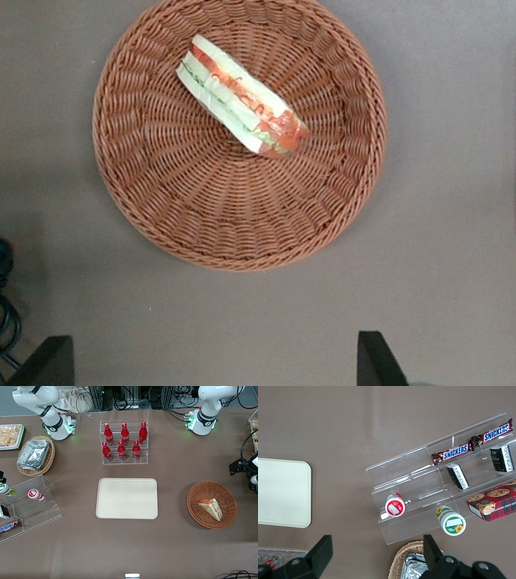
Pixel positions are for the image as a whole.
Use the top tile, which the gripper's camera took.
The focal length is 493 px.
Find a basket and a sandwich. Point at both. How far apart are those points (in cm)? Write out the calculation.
Basket: at (159, 191), depth ≈ 53.3 cm
Sandwich: at (244, 100), depth ≈ 43.3 cm
Gap across the image ≈ 13.5 cm
Depth gap = 53.3 - 43.3 = 10.0 cm
Straight-line distance = √(gap across the image² + depth gap²) = √(13.5² + 10.0²) = 16.8 cm
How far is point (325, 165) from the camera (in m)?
0.541
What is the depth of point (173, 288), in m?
0.572
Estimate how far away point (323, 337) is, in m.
0.588
